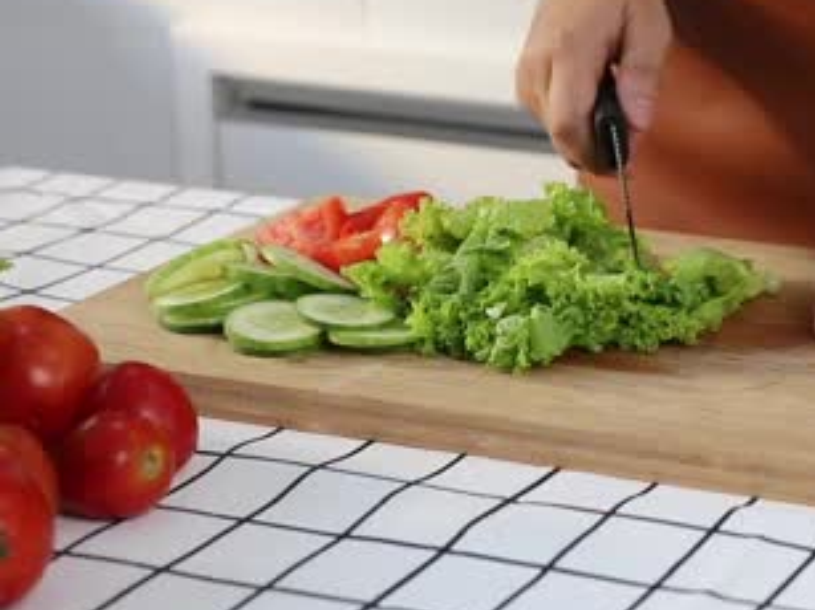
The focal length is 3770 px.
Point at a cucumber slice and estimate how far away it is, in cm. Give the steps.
Location: (203, 314)
Opposite edges: (160, 324), (264, 298)
Apparent size = √((264 − 160)² + (324 − 298)²) = 107 px
Real size ≈ 4.4 cm
Distance = focal length × real size / apparent size = 3770 × 4.4 / 107 = 155.0 cm
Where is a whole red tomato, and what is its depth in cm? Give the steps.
Location: (115, 465)
Opposite edges: (62, 497), (165, 436)
Apparent size = √((165 − 62)² + (497 − 436)²) = 120 px
Real size ≈ 4.3 cm
Distance = focal length × real size / apparent size = 3770 × 4.3 / 120 = 135.1 cm
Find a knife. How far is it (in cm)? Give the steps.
Location: (614, 147)
Opposite edges: (603, 75), (638, 266)
Apparent size = √((638 − 603)² + (266 − 75)²) = 194 px
Real size ≈ 8.5 cm
Distance = focal length × real size / apparent size = 3770 × 8.5 / 194 = 165.2 cm
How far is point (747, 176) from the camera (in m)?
1.839
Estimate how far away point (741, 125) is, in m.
1.831
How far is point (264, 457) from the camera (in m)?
1.445
